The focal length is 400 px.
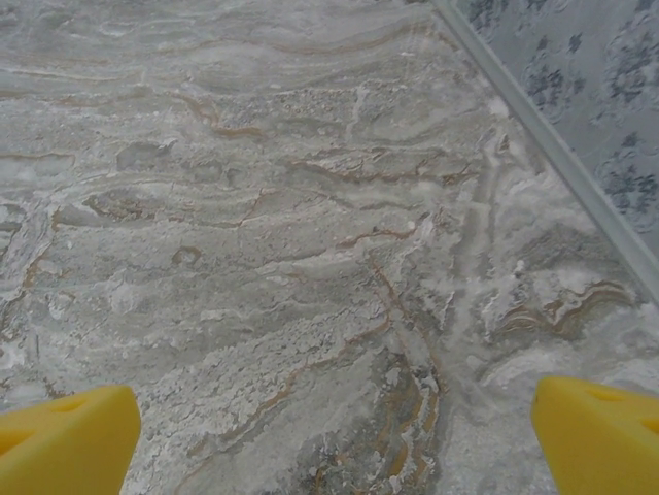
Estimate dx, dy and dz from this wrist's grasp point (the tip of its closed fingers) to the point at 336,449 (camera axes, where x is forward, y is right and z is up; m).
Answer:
(0.077, 0.001, -0.050)

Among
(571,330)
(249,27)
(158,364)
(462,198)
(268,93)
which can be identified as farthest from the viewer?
(249,27)

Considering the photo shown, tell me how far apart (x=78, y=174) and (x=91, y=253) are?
0.180 ft

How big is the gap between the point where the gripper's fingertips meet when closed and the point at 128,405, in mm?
47

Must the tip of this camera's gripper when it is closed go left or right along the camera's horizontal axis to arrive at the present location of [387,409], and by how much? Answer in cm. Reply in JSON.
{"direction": "right", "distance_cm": 2.4}

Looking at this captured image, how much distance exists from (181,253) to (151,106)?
0.372ft

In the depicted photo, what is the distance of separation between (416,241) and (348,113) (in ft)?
0.34

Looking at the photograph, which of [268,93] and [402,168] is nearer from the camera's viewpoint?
[402,168]

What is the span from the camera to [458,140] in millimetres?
266

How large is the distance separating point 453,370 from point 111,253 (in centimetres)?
18.2

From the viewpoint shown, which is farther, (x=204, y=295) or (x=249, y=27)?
(x=249, y=27)

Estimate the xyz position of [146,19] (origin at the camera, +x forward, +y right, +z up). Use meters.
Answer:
(0.306, -0.142, 0.175)

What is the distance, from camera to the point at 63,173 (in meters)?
0.23

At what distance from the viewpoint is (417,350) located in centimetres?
19.4

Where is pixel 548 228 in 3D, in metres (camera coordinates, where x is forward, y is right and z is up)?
(0.236, 0.128, 0.011)

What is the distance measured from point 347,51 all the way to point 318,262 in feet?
0.60

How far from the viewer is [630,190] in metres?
0.25

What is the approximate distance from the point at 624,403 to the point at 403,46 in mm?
302

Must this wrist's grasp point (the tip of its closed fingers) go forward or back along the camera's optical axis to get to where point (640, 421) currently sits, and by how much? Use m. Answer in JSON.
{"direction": "back", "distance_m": 0.025}

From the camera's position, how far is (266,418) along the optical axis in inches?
6.88

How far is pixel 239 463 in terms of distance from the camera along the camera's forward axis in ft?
0.54

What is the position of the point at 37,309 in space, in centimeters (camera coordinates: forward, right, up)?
(19.0, -14.0, -3.0)

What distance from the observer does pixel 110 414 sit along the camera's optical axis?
0.08 m

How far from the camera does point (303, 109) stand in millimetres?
269

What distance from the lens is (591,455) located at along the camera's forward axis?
7.5cm

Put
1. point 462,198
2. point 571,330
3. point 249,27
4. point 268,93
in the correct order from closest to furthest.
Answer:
point 571,330 < point 462,198 < point 268,93 < point 249,27
